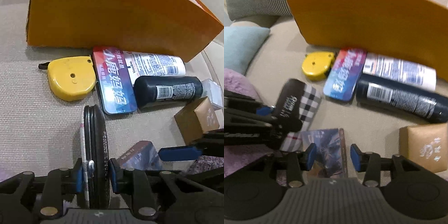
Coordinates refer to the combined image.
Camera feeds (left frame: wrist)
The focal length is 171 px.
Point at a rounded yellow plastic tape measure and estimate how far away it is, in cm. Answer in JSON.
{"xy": [71, 78], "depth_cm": 19.2}
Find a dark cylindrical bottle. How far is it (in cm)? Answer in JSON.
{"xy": [167, 91], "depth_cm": 21.3}
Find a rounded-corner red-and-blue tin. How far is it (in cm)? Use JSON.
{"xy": [116, 83], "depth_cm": 21.5}
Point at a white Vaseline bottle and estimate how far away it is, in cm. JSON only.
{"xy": [158, 62], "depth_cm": 23.8}
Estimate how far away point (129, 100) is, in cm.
21.6
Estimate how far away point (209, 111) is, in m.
0.219
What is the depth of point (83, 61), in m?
0.204
